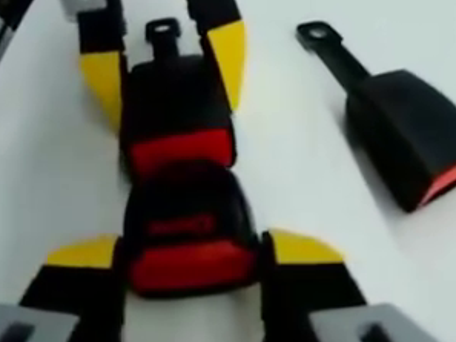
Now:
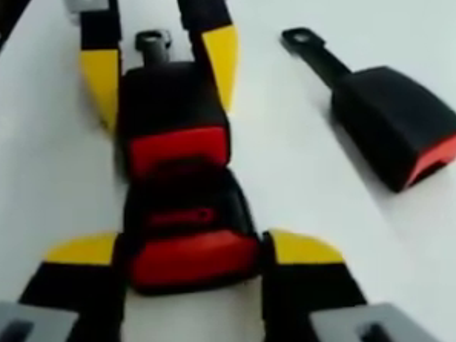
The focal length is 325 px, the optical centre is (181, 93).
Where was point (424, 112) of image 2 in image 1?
[443, 127]
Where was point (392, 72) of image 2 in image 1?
[411, 78]
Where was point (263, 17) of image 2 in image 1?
[276, 7]
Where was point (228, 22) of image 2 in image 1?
[235, 16]
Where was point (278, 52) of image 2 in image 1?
[293, 48]
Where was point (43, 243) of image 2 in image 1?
[46, 246]
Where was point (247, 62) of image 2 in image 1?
[260, 58]
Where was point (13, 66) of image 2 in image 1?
[20, 61]
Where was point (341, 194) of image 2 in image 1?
[350, 209]
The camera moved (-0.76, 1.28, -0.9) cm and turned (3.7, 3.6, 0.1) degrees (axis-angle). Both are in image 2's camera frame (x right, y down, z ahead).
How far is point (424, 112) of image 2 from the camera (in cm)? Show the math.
In image 1: (443, 127)
Lens distortion: too large to triangulate
Depth ≈ 12.7 cm
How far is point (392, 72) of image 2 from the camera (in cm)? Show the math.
In image 1: (411, 78)
Lens distortion: too large to triangulate
Depth ≈ 15.9 cm
